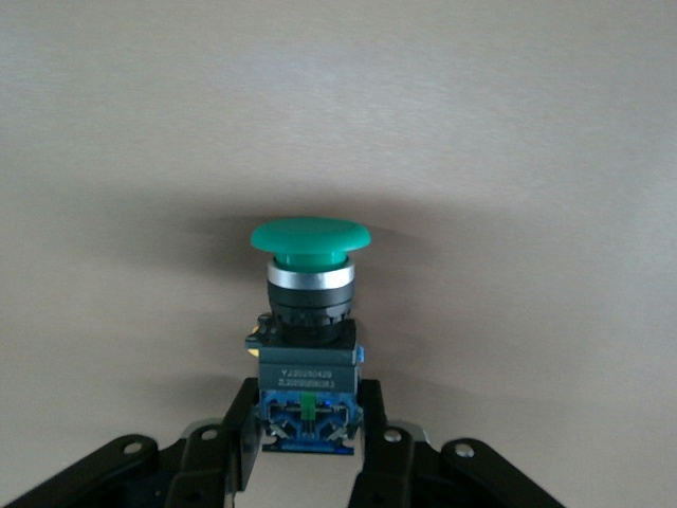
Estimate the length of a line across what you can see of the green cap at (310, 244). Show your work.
Physical size ≈ 3.8 cm
Opposite edges: (252, 244), (368, 244)
Size in the image = 368 − 252 = 116 px
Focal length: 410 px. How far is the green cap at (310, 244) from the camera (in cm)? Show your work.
Distance = focal length × physical size ÷ size in the image = 410 × 3.8 ÷ 116 = 13.4 cm
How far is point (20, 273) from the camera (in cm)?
16.0
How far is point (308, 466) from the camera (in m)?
0.173
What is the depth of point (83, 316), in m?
0.163
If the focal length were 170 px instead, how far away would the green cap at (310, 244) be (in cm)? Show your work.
Distance = focal length × physical size ÷ size in the image = 170 × 3.8 ÷ 116 = 5.6 cm
